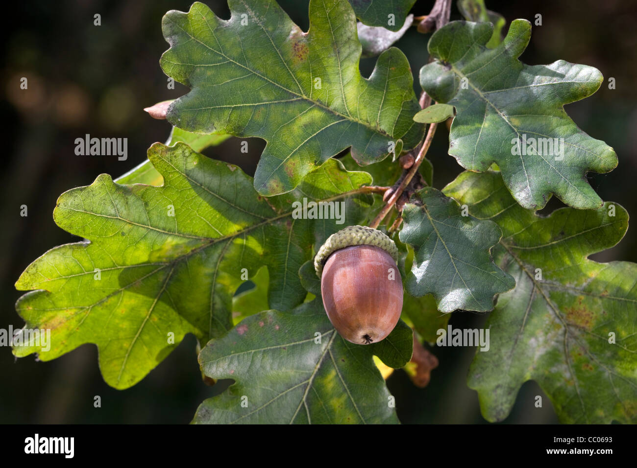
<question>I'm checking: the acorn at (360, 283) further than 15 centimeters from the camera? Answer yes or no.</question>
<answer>Yes.</answer>
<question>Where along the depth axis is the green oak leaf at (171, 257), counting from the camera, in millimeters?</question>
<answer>About 225 millimeters.</answer>
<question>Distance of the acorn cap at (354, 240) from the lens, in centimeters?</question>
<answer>About 21.1 centimeters.</answer>
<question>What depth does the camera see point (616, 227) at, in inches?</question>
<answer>About 8.7 inches.</answer>
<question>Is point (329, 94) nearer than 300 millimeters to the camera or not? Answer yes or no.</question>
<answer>Yes.</answer>
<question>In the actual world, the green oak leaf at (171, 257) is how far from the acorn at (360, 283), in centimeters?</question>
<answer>About 5.4 centimeters.</answer>
